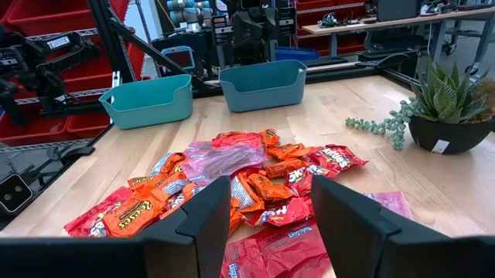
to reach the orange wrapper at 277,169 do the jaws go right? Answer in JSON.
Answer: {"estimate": true}
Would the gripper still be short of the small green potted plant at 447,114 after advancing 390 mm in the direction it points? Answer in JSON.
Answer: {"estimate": false}
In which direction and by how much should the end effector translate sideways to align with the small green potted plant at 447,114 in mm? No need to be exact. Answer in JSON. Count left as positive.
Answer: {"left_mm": -239}
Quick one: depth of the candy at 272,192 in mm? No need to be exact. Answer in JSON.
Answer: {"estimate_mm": 291}
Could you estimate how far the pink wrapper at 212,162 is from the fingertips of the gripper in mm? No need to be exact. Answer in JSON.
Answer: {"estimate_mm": 265}
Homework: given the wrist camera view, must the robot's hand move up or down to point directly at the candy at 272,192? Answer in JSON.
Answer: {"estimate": "down"}
